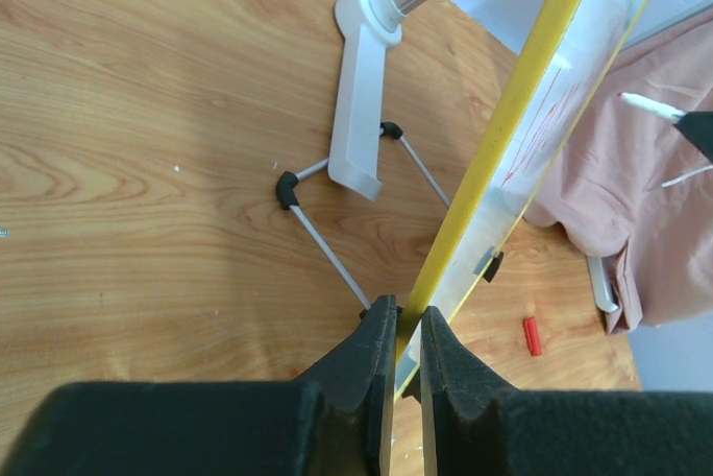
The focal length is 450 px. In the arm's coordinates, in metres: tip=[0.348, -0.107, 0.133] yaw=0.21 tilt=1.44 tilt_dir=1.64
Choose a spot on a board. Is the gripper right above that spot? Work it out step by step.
Board: at (563, 42)
Going straight down, the gripper lands at: (225, 372)
Error right in the image: about -0.036 m (measured parallel to the ground, though from here the point appears right of the landing spot)
Error up in the image: about 0.029 m
Image right, in the arm's axes = (cos(yaw), sin(yaw)) = (cos(0.21), sin(0.21)) = (0.978, 0.208)
Image up, in the arm's axes = (-sin(yaw), cos(yaw)) = (-0.208, 0.978)
Move = error right * image right + error up * image up = -0.036 * (0.978, 0.208) + 0.029 * (-0.208, 0.978) = (-0.041, 0.021) m
Target = tip + move = (0.348, -0.107) + (-0.041, 0.021) = (0.307, -0.086) m
Distance to move = sqrt((-0.041)^2 + 0.021^2) = 0.046 m
Lined up (within 0.02 m)? 0.046 >= 0.02, so no
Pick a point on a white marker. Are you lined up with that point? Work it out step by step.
White marker: at (670, 114)
Going straight down, the gripper lands at: (225, 372)
Error right in the image: about 0.198 m
Error up in the image: about 0.196 m
Image right, in the arm's axes = (cos(yaw), sin(yaw)) = (cos(0.21), sin(0.21)) = (0.978, 0.208)
Image up, in the arm's axes = (-sin(yaw), cos(yaw)) = (-0.208, 0.978)
Move = error right * image right + error up * image up = 0.198 * (0.978, 0.208) + 0.196 * (-0.208, 0.978) = (0.153, 0.233) m
Target = tip + move = (0.348, -0.107) + (0.153, 0.233) = (0.501, 0.126) m
Distance to move = sqrt(0.153^2 + 0.233^2) = 0.279 m
Lined up (within 0.02 m)? 0.279 >= 0.02, so no
